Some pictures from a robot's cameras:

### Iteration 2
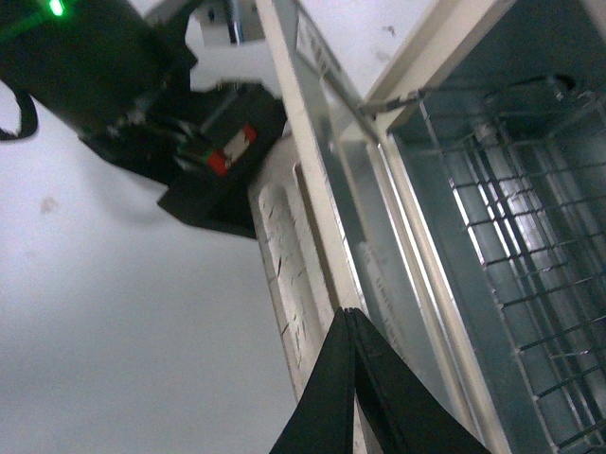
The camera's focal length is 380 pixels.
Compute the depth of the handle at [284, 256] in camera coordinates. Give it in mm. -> 133
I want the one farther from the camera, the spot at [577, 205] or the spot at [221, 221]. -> spot at [577, 205]

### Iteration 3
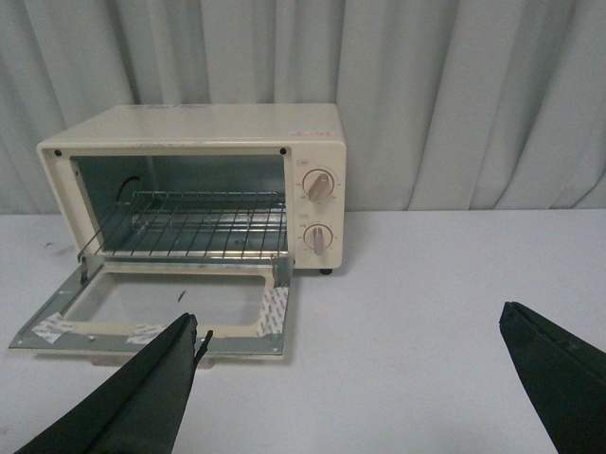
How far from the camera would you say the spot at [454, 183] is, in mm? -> 644

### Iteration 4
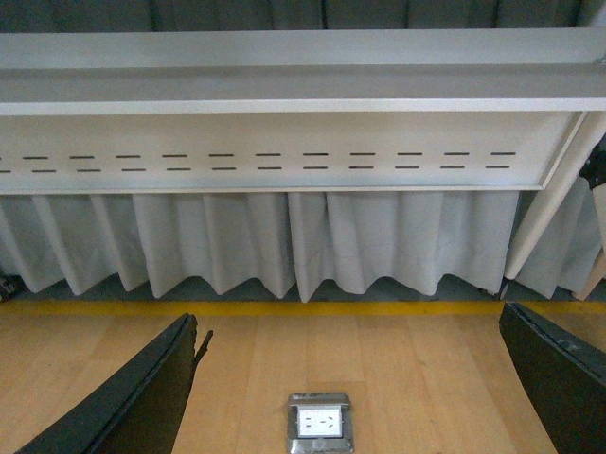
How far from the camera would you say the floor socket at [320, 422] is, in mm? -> 693
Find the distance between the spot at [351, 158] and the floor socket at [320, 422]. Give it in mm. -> 500
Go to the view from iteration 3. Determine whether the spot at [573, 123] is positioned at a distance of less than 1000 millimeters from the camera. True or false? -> True.
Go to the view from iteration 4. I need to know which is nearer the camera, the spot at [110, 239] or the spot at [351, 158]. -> spot at [351, 158]
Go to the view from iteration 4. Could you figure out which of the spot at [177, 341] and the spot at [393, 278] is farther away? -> spot at [393, 278]
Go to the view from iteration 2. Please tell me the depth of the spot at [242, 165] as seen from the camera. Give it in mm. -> 132
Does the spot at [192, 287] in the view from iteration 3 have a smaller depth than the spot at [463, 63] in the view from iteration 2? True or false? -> False.
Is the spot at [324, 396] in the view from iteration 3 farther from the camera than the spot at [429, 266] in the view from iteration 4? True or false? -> False.
